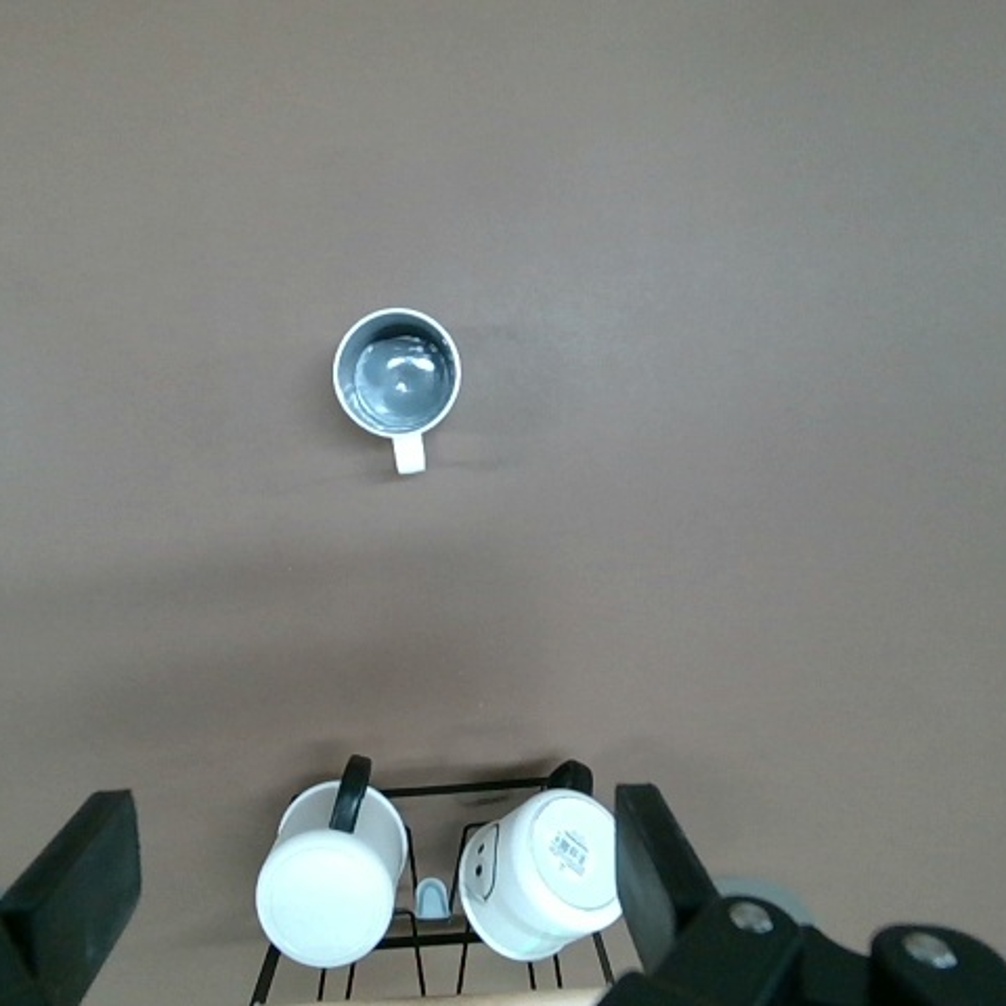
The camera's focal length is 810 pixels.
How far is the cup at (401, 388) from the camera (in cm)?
56.0
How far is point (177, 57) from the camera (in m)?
0.588
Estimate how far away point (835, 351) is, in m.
0.602
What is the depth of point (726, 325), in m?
0.602
